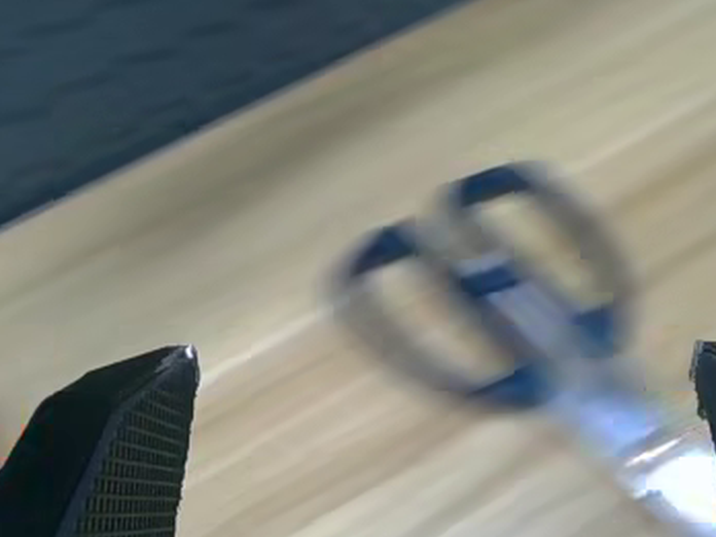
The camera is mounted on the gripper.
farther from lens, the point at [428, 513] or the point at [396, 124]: point at [396, 124]
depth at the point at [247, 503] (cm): 23
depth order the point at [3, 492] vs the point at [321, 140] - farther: point at [321, 140]
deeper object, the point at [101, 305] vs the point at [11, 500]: point at [101, 305]
